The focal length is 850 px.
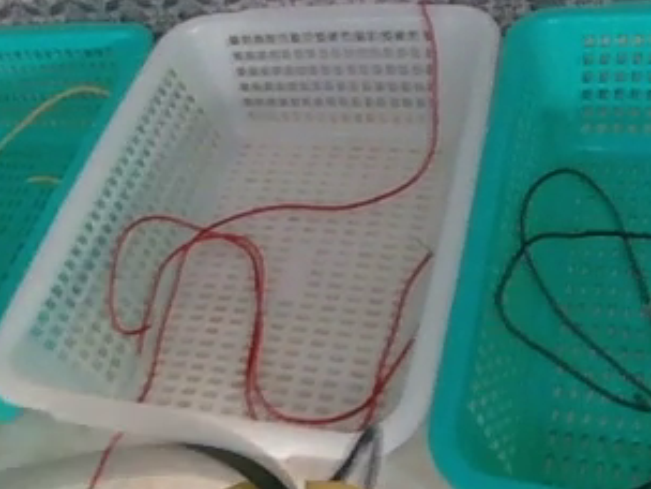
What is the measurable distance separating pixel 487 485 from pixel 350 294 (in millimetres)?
223

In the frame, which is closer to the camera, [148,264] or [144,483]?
[144,483]

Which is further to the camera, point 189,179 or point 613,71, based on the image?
point 189,179

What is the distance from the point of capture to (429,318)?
444mm

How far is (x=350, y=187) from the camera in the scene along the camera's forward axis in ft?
2.126

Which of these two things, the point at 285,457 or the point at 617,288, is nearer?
the point at 285,457

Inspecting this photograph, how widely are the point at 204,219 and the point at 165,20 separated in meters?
0.206

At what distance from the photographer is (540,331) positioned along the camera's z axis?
535 mm

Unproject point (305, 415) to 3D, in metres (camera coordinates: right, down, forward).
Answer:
(-0.013, 0.107, 0.535)

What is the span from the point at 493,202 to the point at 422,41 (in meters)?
0.185

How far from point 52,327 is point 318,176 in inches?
9.40

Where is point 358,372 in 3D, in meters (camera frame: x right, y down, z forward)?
(0.021, 0.081, 0.546)

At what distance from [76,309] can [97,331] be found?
0.92 inches

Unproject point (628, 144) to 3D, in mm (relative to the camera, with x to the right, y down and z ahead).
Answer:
(217, -72, 613)

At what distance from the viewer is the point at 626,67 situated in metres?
0.582

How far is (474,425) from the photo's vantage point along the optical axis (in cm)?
42.7

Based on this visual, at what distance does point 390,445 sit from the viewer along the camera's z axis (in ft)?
1.331

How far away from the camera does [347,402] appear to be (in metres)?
0.535

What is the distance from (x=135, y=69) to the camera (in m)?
0.670

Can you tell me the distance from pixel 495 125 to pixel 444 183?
0.373ft

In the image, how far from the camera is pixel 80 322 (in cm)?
54.8

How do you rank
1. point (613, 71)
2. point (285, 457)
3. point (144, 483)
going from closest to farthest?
point (285, 457)
point (144, 483)
point (613, 71)

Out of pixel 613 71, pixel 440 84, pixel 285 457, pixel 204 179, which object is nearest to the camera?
pixel 285 457
